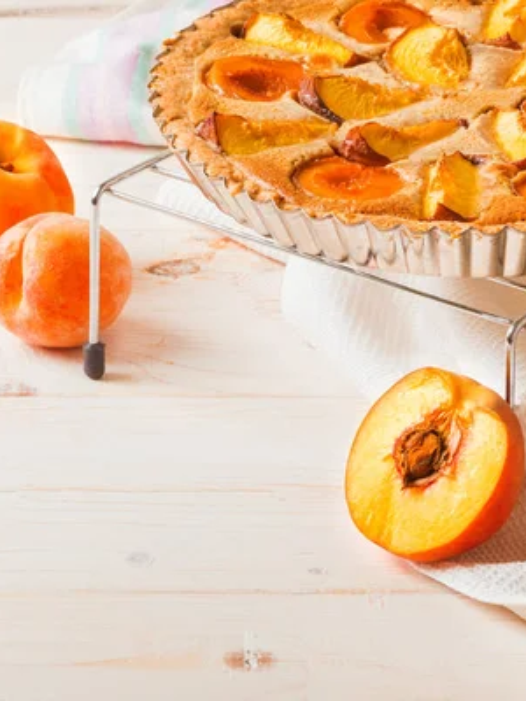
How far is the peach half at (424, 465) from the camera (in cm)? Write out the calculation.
Endpoints: (431, 367), (431, 563)
True span ~ 7.4 cm
Span in pixels = 563 - 367 = 196 px
Focal length ~ 2390 px
Distance = focal length * true span / span in pixels = 2390 * 7.4 / 196 = 90.2 cm
